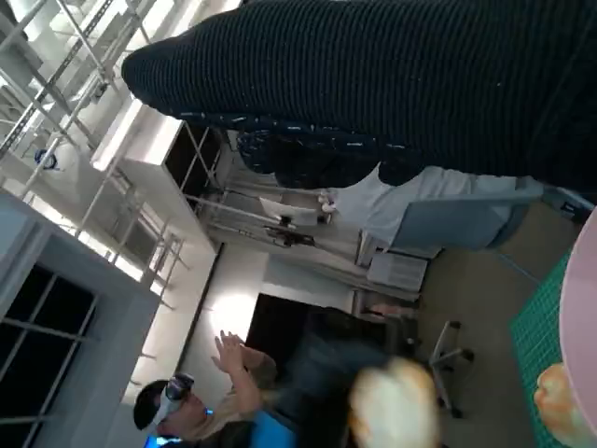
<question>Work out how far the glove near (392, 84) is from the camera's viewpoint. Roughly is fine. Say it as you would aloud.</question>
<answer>Three inches.</answer>
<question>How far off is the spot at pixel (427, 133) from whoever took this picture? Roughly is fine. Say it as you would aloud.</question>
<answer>Three inches.</answer>
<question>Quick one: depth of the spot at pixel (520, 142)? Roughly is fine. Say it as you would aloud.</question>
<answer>Three inches.</answer>
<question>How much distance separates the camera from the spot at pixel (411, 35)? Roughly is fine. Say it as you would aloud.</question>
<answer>Three inches.</answer>
